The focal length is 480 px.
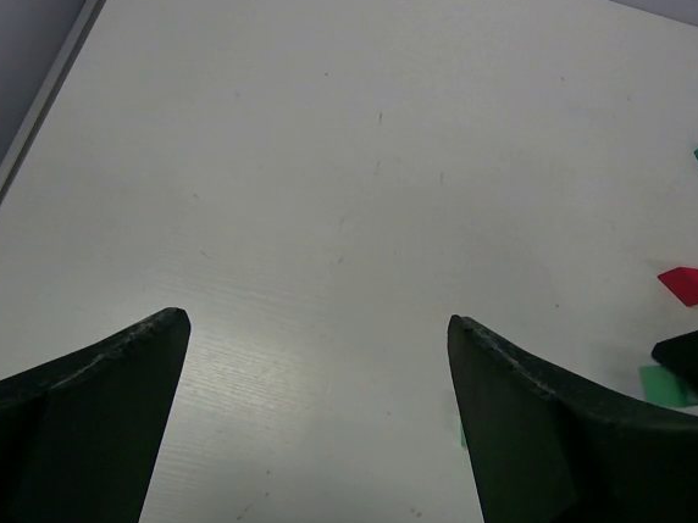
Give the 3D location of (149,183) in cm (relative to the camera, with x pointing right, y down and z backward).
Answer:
(-17.5, -6.9, -41.5)

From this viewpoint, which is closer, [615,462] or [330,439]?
[615,462]

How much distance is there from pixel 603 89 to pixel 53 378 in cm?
61.4

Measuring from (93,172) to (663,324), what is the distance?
21.36 inches

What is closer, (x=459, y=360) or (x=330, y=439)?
(x=459, y=360)

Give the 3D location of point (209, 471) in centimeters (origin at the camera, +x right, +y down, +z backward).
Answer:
(-10.4, 15.6, -35.0)

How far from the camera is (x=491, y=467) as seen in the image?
10.7cm

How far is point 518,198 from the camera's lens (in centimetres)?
47.9

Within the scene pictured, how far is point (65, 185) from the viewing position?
1.316 ft

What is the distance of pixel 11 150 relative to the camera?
412mm

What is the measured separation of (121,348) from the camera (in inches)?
4.16

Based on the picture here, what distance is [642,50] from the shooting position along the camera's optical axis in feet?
1.908

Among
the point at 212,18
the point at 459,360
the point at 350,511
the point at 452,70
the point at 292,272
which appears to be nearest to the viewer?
the point at 459,360

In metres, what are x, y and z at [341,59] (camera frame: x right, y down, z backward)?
(-0.009, -0.209, -0.496)

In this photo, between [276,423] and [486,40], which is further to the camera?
[486,40]

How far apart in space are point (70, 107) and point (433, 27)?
38.3cm

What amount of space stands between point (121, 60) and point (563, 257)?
464mm

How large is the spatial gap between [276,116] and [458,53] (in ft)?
0.720

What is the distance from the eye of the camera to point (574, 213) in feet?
1.590

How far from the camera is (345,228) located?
17.11 inches

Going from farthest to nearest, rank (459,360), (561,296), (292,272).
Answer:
1. (561,296)
2. (292,272)
3. (459,360)

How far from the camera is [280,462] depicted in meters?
0.361

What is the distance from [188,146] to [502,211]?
0.302m
